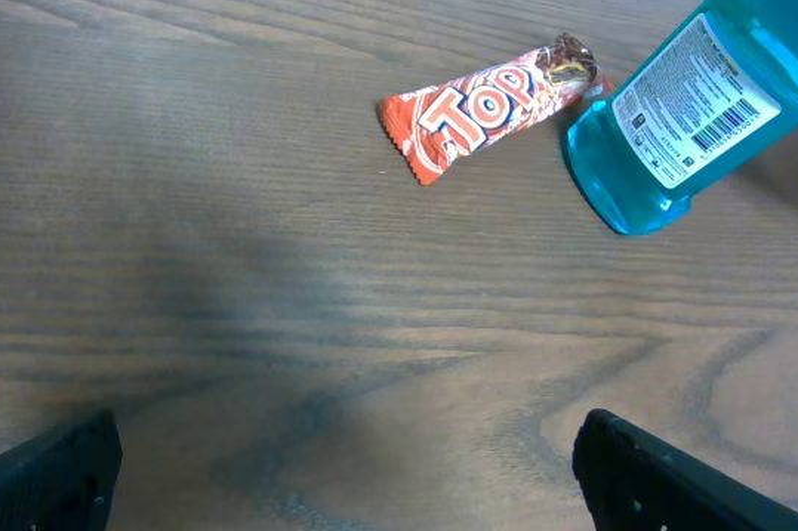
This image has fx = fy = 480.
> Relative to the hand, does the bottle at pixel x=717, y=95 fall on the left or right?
Right.
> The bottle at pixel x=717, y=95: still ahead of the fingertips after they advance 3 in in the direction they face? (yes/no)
Yes.
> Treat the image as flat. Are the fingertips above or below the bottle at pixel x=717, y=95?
Below.
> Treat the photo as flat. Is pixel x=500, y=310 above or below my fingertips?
Above.
